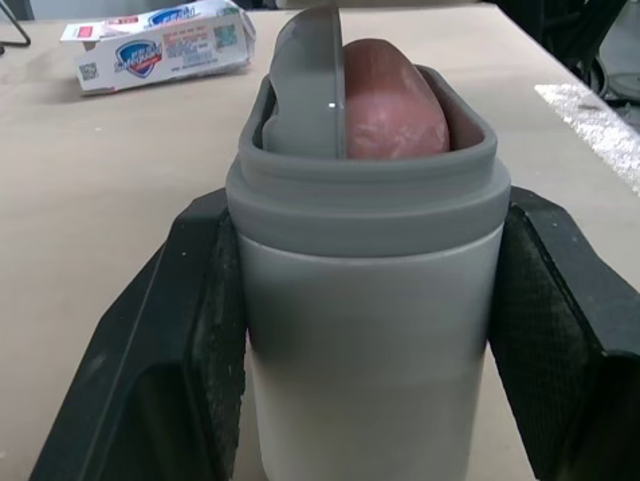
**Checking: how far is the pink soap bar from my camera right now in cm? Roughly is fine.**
7 centimetres

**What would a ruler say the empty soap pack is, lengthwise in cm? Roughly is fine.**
12 centimetres

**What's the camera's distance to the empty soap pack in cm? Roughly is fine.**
34 centimetres

